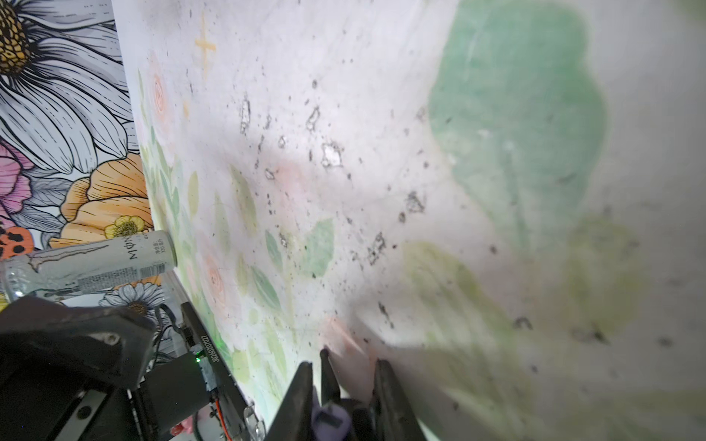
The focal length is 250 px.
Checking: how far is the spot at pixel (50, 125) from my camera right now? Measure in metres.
0.344

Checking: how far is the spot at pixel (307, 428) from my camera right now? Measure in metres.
0.068

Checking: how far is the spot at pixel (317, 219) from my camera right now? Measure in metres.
0.107

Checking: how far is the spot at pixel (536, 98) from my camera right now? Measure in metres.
0.052

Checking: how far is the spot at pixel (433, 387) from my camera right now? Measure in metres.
0.081

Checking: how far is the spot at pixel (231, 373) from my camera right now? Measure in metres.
0.255

